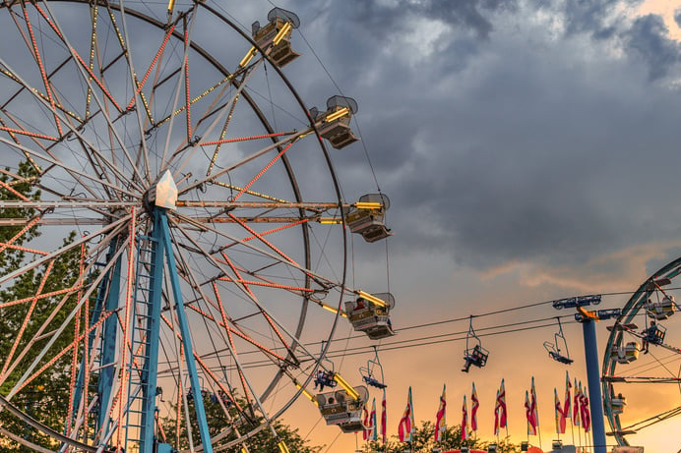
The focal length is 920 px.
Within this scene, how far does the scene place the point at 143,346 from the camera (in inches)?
811

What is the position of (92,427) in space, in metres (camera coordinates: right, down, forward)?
(-6.52, 5.27, 24.37)

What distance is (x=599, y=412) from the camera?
2800 centimetres

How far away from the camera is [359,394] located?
79.9 ft

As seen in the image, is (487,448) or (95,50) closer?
(95,50)

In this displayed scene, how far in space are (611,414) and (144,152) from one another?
69.7 ft

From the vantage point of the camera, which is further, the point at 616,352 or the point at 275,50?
the point at 616,352

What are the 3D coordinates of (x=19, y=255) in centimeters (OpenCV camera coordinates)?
(-1097, 99, 3130)

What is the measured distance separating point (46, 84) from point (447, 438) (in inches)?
2071

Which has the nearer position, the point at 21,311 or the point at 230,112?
the point at 230,112

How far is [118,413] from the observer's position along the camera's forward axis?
19150mm

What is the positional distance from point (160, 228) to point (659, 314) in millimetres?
19862

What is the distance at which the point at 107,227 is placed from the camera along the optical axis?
67.8 feet

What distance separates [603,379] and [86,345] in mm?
21466

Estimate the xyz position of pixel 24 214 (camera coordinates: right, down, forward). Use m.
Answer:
(-10.03, -0.38, 28.98)

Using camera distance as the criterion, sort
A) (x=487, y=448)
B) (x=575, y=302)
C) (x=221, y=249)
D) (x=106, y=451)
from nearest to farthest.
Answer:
(x=106, y=451) → (x=221, y=249) → (x=575, y=302) → (x=487, y=448)

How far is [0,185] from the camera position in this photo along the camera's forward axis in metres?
19.1

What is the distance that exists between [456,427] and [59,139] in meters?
52.8

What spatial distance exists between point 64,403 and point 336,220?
45.8 feet

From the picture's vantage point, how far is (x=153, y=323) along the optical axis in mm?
19965

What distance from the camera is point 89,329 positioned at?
65.6 ft

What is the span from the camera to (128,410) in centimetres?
1951

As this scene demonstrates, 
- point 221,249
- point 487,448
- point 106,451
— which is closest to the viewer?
point 106,451
